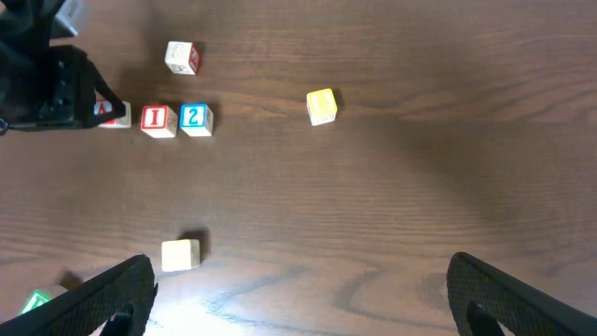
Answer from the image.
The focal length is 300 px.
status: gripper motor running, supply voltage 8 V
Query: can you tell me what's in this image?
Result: a wooden surface seen from above with several small colourful blocks on it, a black mechanical-looking object at the upper left, and dark gripper fingers at the bottom edge.
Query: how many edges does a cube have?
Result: twelve edges
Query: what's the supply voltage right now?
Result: the supply voltage is 8 V.
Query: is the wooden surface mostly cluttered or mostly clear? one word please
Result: clear
Query: Depth of the block @ <125, 117> from the viewer?
Result: Approximately 0.362 metres
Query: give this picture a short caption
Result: small cubes scattered on a wooden table
